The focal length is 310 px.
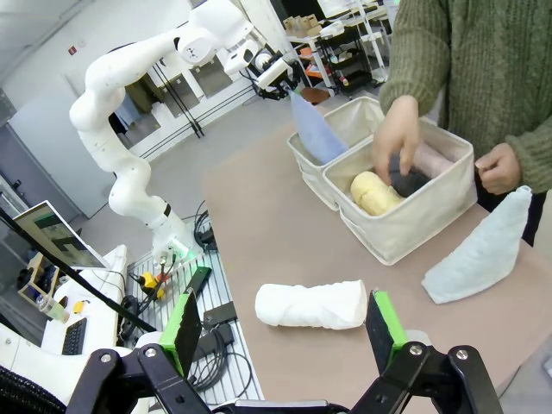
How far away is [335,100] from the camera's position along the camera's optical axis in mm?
3253

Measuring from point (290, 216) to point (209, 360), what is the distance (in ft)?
1.536

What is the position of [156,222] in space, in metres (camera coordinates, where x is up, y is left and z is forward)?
(-0.024, 0.438, 1.084)

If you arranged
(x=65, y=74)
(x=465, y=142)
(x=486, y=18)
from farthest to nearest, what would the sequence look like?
(x=65, y=74) > (x=465, y=142) > (x=486, y=18)

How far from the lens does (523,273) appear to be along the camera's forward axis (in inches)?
17.65

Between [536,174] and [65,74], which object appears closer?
[536,174]

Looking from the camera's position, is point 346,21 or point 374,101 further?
point 346,21

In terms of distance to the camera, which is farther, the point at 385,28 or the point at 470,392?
the point at 385,28

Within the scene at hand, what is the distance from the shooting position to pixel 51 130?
3411 millimetres

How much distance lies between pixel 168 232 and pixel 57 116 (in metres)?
3.711

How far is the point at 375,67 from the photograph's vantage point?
3.170m

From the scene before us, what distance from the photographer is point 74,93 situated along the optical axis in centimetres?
333.5

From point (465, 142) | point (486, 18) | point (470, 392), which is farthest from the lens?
point (465, 142)

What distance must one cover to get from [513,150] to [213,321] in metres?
0.872

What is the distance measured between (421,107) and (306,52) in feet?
10.472

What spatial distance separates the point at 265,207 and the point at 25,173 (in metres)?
4.137

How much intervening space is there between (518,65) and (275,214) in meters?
0.717

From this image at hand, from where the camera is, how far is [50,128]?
339.2 cm

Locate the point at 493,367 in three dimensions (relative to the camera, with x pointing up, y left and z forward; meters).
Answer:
(-0.248, -0.354, 0.377)

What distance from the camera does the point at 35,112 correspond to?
3.189 meters

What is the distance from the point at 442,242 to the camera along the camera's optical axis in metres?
0.587

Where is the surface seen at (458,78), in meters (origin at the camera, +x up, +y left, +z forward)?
(0.292, -0.388, 0.544)

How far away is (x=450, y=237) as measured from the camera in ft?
1.921
